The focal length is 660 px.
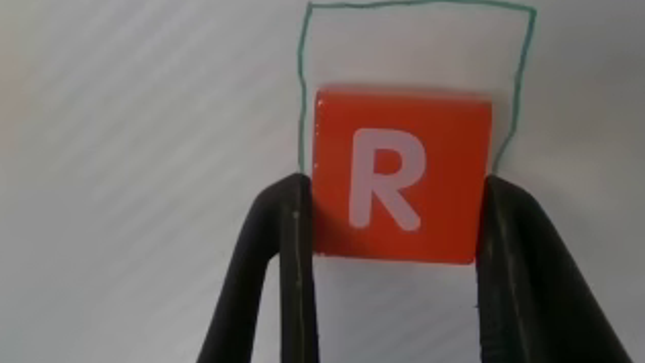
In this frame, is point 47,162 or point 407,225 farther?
point 47,162

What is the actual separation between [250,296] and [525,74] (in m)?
0.07

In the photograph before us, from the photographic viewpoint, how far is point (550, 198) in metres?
0.13

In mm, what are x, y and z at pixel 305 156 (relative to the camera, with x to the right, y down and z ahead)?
(-3, -5, 133)

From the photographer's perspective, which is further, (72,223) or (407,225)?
(72,223)

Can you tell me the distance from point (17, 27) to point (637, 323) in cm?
14.1

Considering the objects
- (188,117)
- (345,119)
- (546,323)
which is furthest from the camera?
(188,117)

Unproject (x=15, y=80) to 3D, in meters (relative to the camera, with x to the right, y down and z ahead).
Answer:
(-0.061, -0.020, 0.132)

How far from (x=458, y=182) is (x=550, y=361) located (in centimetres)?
3.9

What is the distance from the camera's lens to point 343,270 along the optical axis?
14.1 cm

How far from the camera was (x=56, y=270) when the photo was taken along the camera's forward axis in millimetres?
145

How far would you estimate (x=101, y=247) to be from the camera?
0.468 feet

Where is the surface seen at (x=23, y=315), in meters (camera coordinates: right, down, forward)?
(-0.068, 0.031, 0.149)

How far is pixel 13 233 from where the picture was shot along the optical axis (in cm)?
14.3

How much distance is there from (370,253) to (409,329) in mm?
35

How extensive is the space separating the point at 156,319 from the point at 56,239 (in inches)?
1.09

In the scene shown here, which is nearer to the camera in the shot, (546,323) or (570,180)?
(546,323)

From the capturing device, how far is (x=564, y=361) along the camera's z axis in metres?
0.08

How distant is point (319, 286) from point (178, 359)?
0.126ft

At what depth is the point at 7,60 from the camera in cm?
13.1

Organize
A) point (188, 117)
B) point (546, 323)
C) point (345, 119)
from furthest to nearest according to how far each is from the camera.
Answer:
point (188, 117) → point (345, 119) → point (546, 323)

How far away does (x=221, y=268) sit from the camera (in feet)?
0.47

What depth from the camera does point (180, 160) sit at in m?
0.14
